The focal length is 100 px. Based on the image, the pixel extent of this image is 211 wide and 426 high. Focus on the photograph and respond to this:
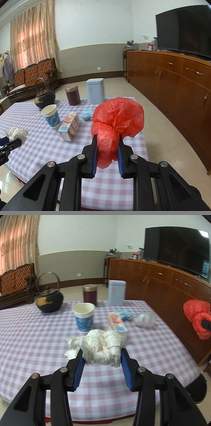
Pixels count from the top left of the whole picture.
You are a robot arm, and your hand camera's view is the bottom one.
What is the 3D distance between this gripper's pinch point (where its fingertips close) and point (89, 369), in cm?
11.8

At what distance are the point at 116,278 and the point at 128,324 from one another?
1.79m

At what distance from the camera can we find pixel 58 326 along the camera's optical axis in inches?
13.53

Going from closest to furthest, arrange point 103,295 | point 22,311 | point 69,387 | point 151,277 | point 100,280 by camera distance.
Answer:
point 69,387 → point 22,311 → point 151,277 → point 103,295 → point 100,280

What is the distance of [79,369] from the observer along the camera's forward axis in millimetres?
78

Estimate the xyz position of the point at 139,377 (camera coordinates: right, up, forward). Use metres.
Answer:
(0.027, -0.045, 0.065)

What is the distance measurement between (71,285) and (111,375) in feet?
8.54

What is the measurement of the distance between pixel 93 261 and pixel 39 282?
4.817 ft

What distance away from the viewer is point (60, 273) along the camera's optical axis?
210.5 cm

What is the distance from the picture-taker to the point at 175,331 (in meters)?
0.94

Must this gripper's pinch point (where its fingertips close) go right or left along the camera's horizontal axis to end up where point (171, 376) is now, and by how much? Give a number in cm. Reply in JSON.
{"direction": "right", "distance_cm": 5.9}

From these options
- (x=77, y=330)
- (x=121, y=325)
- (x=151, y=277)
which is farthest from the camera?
(x=151, y=277)

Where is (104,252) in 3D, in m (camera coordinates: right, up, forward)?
(-0.020, 1.818, 2.186)

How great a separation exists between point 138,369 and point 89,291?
1.364 feet

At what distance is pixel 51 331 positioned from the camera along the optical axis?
0.32 meters

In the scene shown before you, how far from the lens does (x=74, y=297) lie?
5.879ft

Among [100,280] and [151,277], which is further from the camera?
[100,280]

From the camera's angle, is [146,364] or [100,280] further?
[100,280]

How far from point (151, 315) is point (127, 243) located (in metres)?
2.37

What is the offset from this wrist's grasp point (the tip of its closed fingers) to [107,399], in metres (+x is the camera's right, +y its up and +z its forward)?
(0.010, -0.118, 0.025)

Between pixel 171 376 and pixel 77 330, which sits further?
pixel 77 330

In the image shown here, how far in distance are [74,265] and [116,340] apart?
259.1 cm

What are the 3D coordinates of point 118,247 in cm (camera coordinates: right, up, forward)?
(36.4, 197.2, 214.6)

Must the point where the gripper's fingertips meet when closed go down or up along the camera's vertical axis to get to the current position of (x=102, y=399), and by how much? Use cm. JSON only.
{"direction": "down", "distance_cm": 11.7}

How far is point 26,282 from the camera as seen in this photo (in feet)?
4.55

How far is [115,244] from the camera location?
7.078 ft

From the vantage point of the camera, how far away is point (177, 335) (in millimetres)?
920
